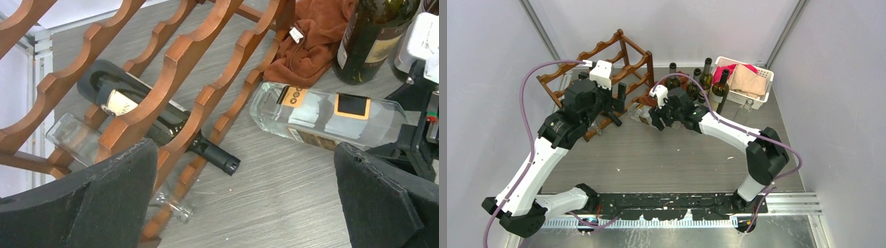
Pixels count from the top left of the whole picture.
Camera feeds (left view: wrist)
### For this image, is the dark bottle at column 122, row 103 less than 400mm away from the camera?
No

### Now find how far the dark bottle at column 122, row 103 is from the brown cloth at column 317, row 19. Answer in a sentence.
Going straight from the brown cloth at column 317, row 19 to the dark bottle at column 122, row 103 covers 360mm.

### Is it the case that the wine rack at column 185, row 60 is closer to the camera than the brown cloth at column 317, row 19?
Yes

